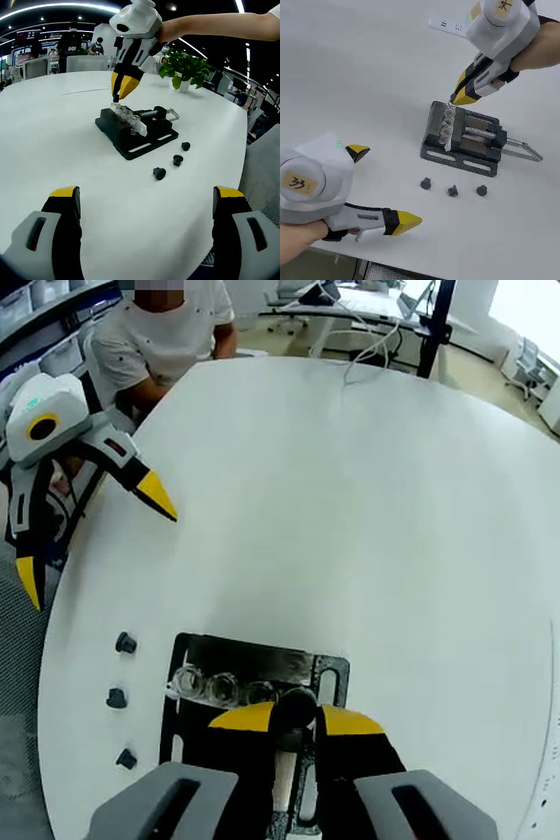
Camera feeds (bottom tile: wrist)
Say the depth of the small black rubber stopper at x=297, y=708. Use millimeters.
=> The depth is 106 millimeters.
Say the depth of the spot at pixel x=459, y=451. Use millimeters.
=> The depth is 292 millimeters.
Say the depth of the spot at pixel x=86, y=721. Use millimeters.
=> The depth is 174 millimeters.
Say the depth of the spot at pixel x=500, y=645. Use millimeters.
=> The depth is 183 millimeters.
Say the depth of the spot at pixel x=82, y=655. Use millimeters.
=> The depth is 203 millimeters.
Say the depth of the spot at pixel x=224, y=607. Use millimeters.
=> The depth is 218 millimeters.
